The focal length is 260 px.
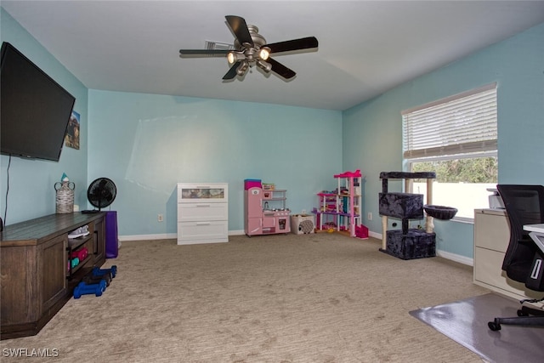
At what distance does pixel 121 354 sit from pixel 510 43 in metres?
4.28

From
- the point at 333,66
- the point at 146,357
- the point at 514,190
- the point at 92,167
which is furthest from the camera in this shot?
the point at 92,167

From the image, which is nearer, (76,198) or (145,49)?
(145,49)

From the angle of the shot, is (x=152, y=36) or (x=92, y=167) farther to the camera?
(x=92, y=167)

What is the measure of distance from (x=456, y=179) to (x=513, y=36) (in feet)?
5.31

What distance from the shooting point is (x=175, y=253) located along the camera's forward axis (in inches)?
139

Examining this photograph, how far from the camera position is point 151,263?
3.09 m

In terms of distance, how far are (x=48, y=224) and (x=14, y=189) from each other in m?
0.52

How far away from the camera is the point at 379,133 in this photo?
14.7 ft

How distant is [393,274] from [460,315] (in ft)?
2.76

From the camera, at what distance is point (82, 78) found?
3695 mm

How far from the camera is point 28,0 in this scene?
2080 millimetres

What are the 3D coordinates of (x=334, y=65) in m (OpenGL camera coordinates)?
(0.81, 1.50, -3.31)

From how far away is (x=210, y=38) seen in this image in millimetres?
2682

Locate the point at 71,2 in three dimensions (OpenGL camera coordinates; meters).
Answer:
(-1.66, 1.48, -2.12)

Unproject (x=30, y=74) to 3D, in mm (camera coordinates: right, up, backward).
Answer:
(-1983, 878, -2092)

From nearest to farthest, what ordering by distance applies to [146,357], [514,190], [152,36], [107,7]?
1. [146,357]
2. [514,190]
3. [107,7]
4. [152,36]

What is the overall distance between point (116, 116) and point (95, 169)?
0.94 m

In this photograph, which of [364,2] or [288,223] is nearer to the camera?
[364,2]

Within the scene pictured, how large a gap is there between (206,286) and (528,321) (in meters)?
2.38

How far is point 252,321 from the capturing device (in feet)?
5.96

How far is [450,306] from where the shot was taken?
2035mm

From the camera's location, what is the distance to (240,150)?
4820 millimetres
